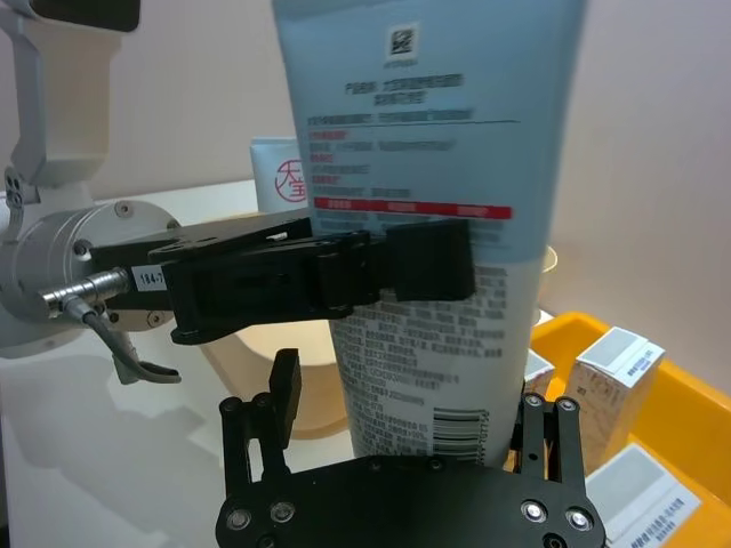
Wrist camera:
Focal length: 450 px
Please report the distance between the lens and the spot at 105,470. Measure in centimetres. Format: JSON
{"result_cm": 30.0}

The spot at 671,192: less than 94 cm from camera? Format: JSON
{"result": true}

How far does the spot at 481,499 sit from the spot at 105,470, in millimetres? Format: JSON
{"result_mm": 290}

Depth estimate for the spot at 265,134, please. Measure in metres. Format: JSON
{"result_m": 0.794}

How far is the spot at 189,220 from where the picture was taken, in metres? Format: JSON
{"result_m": 0.662}

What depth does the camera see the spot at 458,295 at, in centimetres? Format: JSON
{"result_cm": 10.1}

